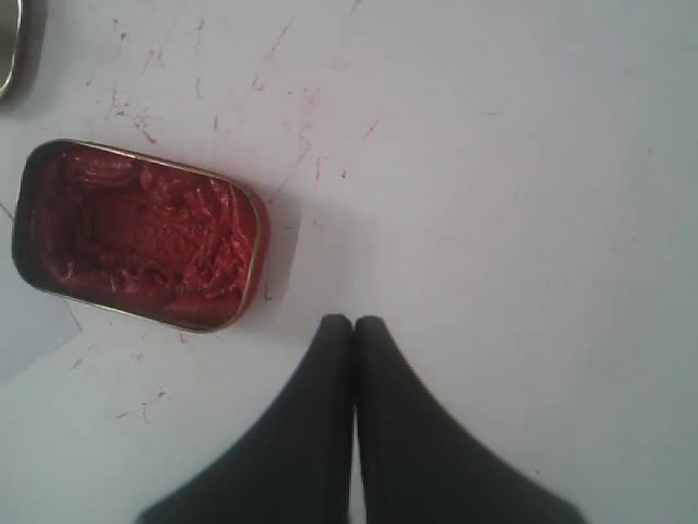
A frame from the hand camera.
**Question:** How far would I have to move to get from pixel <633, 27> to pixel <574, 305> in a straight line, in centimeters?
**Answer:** 14.2cm

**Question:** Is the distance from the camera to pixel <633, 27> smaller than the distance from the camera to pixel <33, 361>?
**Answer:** Yes

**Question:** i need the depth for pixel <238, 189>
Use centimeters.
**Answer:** Its depth is about 28.0cm.

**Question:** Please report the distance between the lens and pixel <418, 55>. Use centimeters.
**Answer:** Pixel <418, 55> sits about 28.6cm away.

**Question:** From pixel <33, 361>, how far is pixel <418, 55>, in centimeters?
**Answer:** I'd say 27.9cm.

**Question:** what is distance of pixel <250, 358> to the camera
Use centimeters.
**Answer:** About 29.9cm from the camera.

